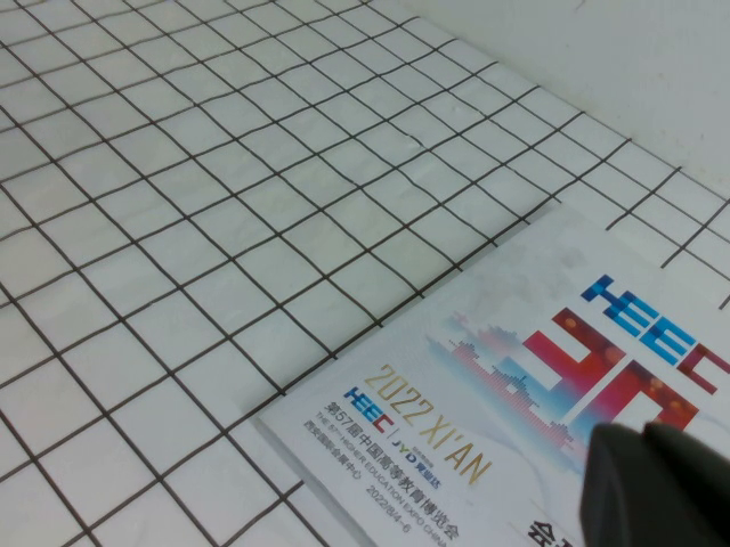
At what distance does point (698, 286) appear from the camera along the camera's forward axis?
0.492 metres

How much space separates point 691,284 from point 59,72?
481 millimetres

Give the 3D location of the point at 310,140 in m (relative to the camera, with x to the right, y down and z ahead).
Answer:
(-0.039, -0.110, 0.517)

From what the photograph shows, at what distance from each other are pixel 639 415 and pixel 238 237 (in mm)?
267

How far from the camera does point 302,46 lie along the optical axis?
58.3 cm

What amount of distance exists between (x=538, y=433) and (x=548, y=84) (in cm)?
35.3

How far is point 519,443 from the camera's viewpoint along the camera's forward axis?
1.247 feet

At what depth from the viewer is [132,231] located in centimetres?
43.7

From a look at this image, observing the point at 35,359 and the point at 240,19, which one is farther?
the point at 240,19

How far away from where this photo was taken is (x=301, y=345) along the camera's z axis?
40.4cm

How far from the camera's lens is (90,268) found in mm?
415

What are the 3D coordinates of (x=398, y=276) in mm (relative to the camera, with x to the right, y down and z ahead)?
(23, -8, 449)

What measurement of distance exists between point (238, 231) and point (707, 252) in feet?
1.124

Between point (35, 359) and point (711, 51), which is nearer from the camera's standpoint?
point (35, 359)

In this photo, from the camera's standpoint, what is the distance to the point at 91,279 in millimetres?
410

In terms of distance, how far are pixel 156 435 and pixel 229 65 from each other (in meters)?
0.317

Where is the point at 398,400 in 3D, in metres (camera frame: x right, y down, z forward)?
(0.020, 0.063, 0.386)

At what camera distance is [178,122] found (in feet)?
1.642

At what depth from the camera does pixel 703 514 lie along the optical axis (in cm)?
8.7

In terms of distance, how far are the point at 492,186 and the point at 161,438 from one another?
0.300m

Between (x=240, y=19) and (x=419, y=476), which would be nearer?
(x=419, y=476)
